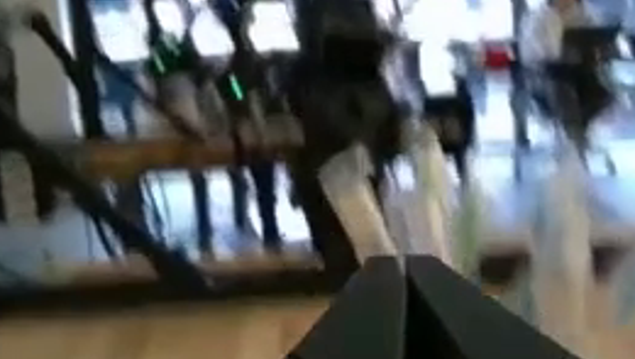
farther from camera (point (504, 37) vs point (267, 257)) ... Point (504, 37).
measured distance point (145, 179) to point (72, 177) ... 101.6 centimeters.
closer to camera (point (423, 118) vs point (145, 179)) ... Point (423, 118).
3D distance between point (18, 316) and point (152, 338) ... 15.8 centimeters.
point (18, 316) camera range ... 77.8 centimeters.
